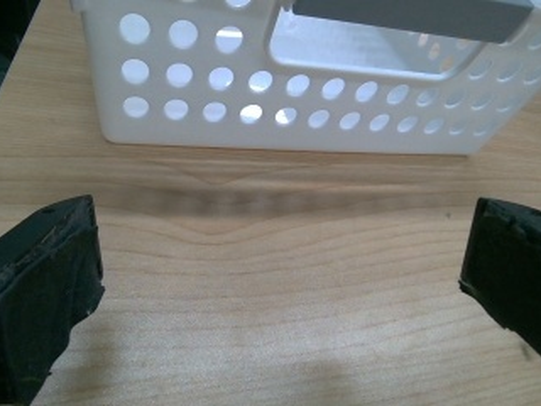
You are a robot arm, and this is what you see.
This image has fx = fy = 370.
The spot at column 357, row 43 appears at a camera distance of 261 millimeters.
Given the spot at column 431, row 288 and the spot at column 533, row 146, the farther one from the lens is the spot at column 533, row 146.
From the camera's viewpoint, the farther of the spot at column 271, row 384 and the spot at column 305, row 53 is the spot at column 305, row 53.
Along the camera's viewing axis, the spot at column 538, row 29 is 141 millimeters out.
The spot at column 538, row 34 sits 144 millimeters from the camera.
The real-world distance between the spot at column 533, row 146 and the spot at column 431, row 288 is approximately 150 millimeters.
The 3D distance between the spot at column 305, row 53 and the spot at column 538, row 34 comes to 123 millimeters.
